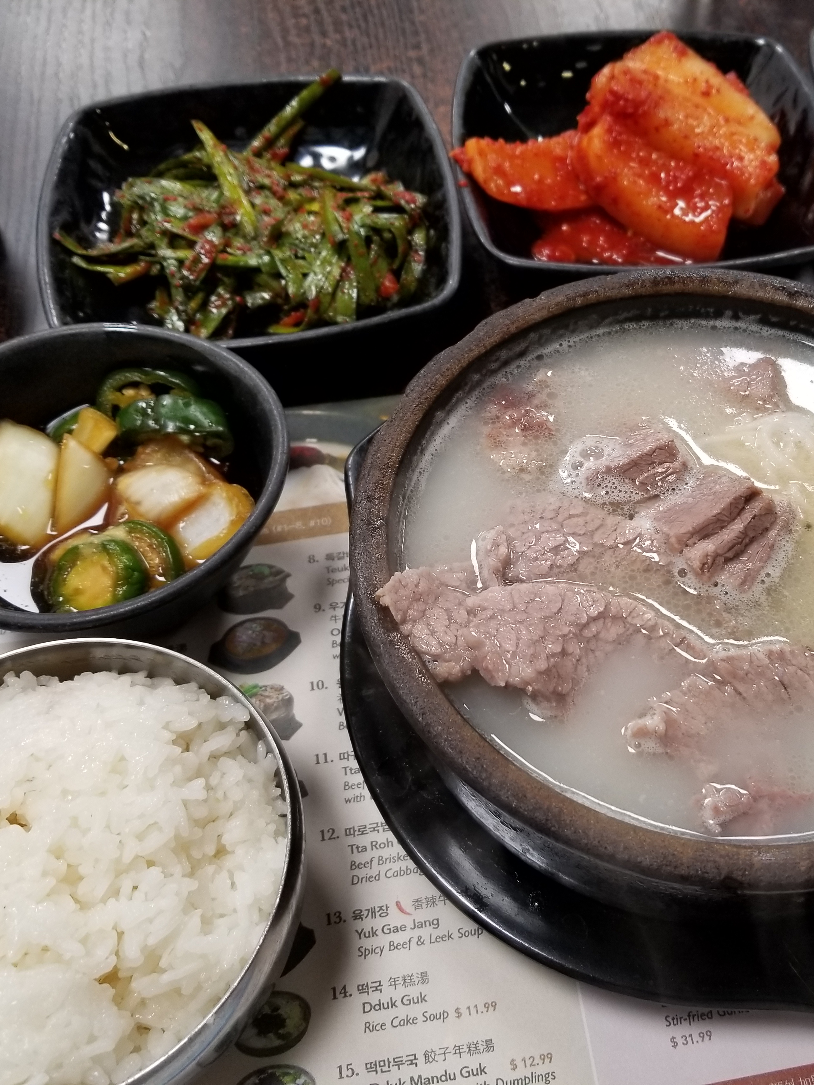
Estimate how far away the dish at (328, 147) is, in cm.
40.2
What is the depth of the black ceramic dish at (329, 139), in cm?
40.2
